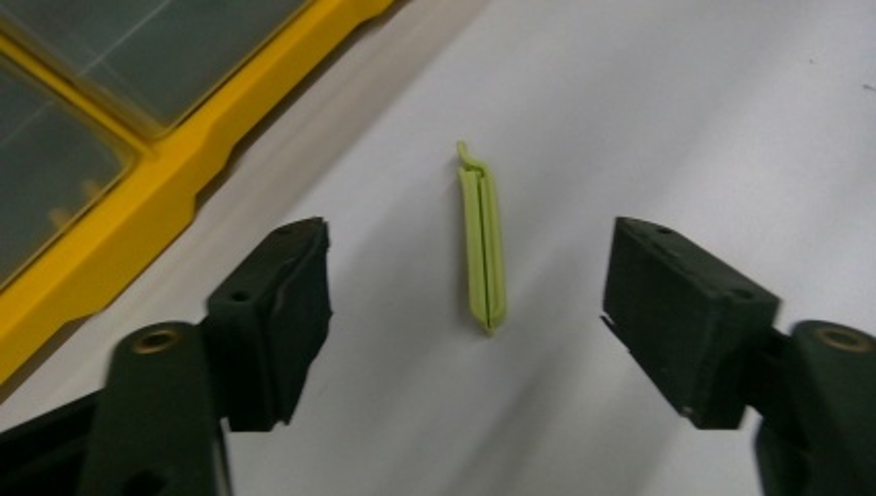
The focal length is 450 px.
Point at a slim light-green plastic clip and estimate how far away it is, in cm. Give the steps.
Location: (482, 242)
Endpoints: (475, 160), (490, 333)
Apparent span = √((490 - 475)² + (333 - 160)²) = 174 px
True span ≈ 5.9 cm
Depth = focal length × true span / apparent span = 450 × 5.9 / 174 = 15.3 cm
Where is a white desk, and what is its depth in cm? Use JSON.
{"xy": [670, 114], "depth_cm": 15.9}
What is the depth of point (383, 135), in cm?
18.0
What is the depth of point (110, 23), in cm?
13.7
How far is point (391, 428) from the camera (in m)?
0.137
